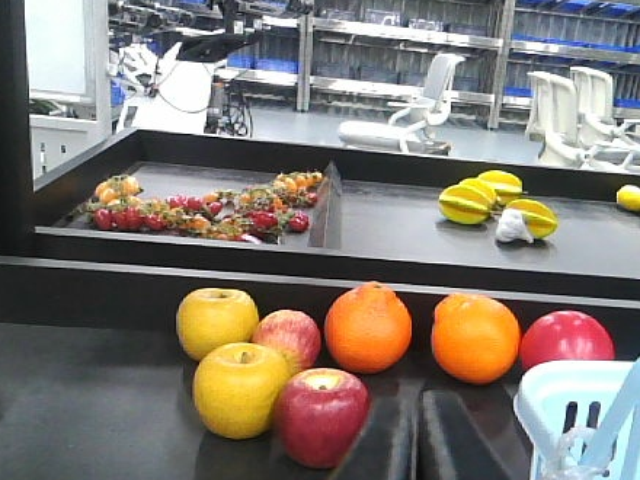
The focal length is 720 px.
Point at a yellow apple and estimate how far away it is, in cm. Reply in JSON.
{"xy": [217, 316], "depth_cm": 70.6}
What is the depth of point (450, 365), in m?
0.736
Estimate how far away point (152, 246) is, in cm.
86.5
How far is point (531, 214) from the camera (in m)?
1.260
